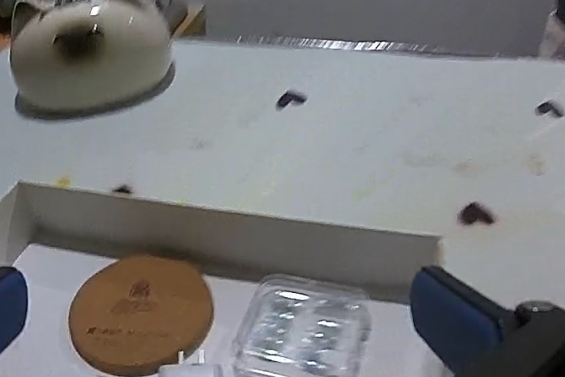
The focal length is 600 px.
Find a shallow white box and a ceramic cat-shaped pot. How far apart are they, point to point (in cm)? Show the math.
Shallow white box: at (57, 234), depth ≈ 45.8 cm
Ceramic cat-shaped pot: at (97, 50), depth ≈ 57.6 cm
Offset in the image plane ≈ 16.1 cm
Depth offset = 57.6 - 45.8 = 11.8 cm
Distance = sqrt(offset in the image plane^2 + depth offset^2) = sqrt(16.1^2 + 11.8^2) = 20.0 cm
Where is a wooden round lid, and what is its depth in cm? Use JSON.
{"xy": [141, 310], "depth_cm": 37.6}
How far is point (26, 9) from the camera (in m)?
0.586
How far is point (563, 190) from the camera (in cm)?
42.3
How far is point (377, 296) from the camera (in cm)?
36.8
